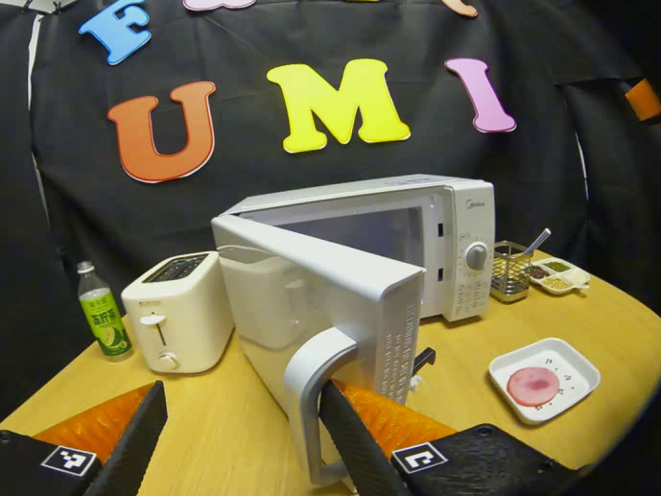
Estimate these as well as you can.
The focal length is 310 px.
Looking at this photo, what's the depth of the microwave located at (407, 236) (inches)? Roughly 19.5 in.
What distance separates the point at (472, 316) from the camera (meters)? The point at (472, 316) sits about 0.475 m away.
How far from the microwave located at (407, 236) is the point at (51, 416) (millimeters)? Looks like 625 mm.
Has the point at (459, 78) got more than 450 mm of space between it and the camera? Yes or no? yes
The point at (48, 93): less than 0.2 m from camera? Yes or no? no
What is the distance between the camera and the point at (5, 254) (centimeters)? 41.9 cm from the camera.
